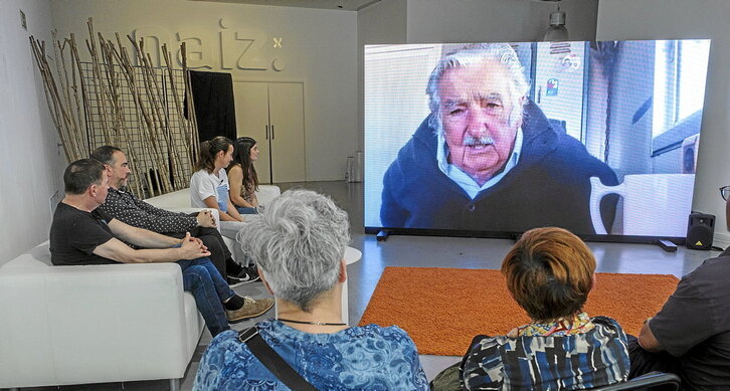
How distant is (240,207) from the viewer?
449 centimetres

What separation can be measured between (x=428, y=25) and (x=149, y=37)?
4076mm

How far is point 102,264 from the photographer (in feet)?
7.64

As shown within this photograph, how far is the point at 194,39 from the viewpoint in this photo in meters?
8.07

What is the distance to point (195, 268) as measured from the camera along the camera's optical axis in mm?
2656

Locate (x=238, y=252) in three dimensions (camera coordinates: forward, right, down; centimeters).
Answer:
(417, -99, 45)

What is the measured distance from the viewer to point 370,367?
1024 mm

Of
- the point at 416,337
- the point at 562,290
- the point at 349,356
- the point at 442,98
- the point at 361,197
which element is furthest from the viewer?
the point at 361,197

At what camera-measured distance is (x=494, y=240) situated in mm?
5168

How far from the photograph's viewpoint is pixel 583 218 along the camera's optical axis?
16.5 feet

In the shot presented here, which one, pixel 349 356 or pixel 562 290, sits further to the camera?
pixel 562 290

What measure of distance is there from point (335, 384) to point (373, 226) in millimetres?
4401

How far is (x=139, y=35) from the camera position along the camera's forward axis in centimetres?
770

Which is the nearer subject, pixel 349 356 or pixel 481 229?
pixel 349 356

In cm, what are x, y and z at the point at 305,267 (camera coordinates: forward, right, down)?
(111, -12, 15)

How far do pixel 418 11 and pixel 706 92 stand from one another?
11.4ft

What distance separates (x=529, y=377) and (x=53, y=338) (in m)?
1.88

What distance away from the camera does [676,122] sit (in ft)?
15.5

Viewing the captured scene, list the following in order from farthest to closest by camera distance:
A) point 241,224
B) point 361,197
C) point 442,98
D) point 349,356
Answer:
point 361,197 → point 442,98 → point 241,224 → point 349,356

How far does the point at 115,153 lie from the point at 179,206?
1300 millimetres

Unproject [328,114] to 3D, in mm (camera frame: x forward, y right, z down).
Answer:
(9203, -636, -1412)

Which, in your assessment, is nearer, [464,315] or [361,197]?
[464,315]

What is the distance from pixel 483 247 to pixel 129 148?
3.53 m
